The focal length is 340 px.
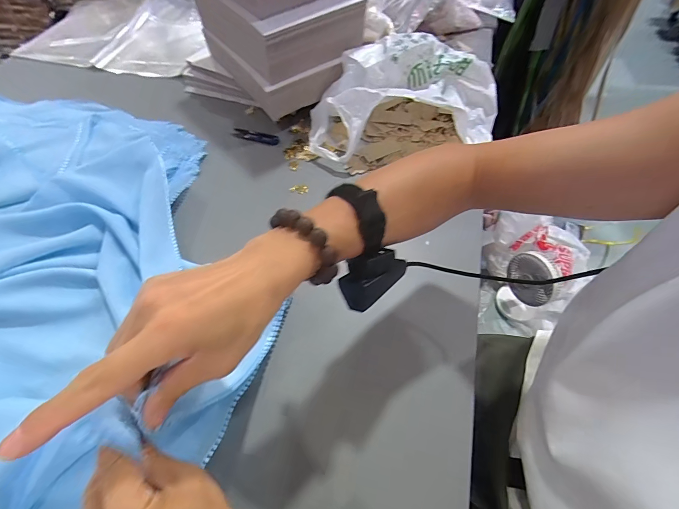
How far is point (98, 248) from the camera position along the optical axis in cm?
48.4

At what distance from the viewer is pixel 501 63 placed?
1104 mm

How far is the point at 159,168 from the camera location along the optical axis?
540mm

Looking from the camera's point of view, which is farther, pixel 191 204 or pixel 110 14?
pixel 110 14

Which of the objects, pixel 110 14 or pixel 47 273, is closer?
pixel 47 273

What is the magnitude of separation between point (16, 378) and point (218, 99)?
588 millimetres

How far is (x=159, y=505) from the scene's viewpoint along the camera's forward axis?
202 mm

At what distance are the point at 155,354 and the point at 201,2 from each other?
663 mm

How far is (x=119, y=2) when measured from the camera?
3.559 ft

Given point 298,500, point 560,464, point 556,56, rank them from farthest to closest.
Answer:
point 556,56
point 298,500
point 560,464

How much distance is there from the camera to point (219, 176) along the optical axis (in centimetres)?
59.9

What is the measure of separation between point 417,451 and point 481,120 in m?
0.526

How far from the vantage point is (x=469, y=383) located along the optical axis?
409 mm

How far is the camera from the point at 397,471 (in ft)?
1.211

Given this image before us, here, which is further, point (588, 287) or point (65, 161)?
point (65, 161)

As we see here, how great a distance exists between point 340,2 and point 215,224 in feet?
1.441

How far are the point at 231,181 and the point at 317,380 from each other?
1.258 ft

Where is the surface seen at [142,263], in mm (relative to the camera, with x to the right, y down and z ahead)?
(-280, 13, 483)

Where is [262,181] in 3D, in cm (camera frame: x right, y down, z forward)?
(-13.8, -13.2, 61.2)

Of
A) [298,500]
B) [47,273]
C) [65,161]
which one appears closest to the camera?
[298,500]

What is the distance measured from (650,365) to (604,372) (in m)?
0.033

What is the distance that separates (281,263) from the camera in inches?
9.70

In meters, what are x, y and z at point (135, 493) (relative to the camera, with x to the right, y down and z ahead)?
(-0.119, 0.140, 0.199)
